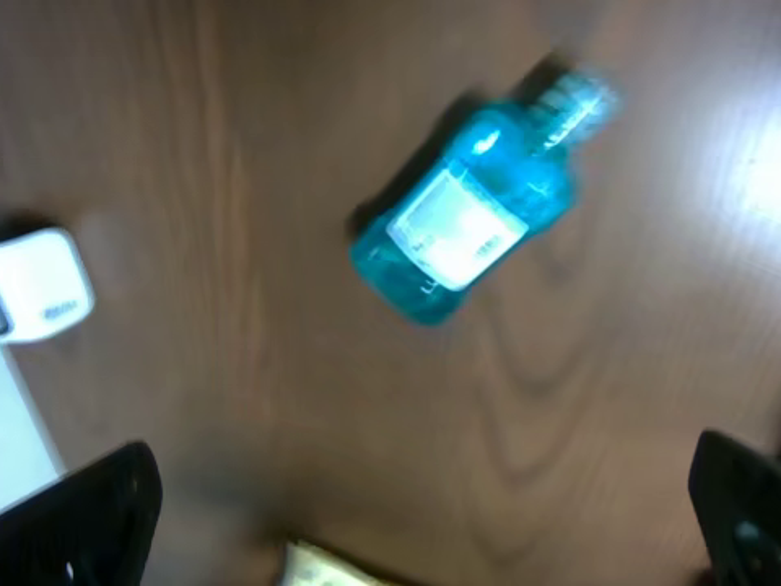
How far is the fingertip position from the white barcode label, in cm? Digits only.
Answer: 22.6
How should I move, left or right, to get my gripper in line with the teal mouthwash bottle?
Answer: right
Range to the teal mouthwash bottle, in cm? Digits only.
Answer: 29.5
